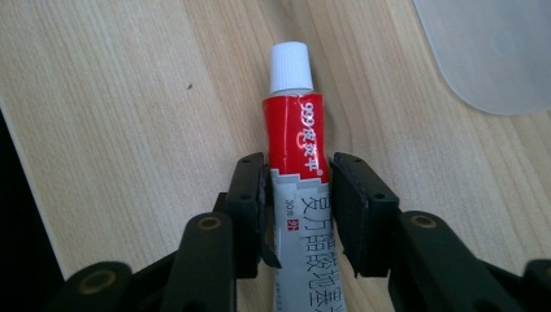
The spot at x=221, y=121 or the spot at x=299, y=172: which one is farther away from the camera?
the spot at x=221, y=121
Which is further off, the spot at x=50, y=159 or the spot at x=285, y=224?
Farther: the spot at x=50, y=159
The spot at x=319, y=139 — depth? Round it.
That's 0.08 metres.
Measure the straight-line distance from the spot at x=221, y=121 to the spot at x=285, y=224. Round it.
0.05 metres
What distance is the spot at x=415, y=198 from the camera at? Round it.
Approximately 0.11 metres.
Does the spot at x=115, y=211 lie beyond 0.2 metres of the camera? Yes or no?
No.
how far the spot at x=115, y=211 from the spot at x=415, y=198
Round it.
I'd say 0.12 metres.
